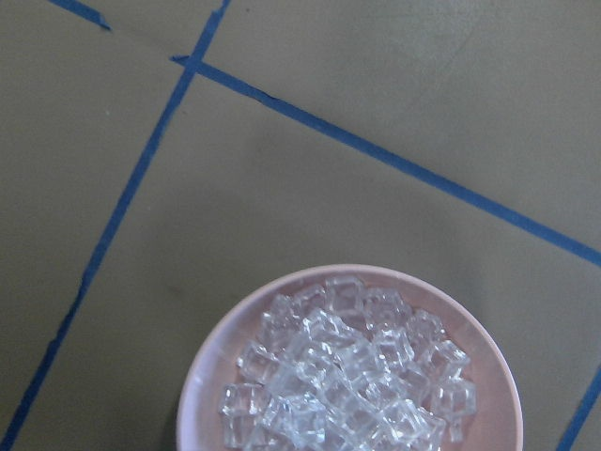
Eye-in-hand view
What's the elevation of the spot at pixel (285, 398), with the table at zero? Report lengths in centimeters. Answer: roughly 6.6 centimetres
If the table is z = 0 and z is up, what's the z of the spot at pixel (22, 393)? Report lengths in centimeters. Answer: roughly 0.0 centimetres
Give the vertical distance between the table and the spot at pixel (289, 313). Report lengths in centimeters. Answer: roughly 4.8 centimetres
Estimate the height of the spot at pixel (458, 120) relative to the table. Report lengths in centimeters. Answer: roughly 0.0 centimetres
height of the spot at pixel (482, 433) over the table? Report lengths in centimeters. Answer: roughly 6.4 centimetres
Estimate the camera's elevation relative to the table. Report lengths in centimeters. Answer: roughly 35.1 centimetres
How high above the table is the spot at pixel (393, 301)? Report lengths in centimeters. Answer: roughly 4.7 centimetres
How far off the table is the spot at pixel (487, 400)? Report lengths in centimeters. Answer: roughly 6.9 centimetres
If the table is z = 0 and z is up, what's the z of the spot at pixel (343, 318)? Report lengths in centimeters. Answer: roughly 4.9 centimetres
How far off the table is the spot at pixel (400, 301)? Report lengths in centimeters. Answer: roughly 4.6 centimetres
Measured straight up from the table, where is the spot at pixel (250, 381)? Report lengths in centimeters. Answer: roughly 4.1 centimetres
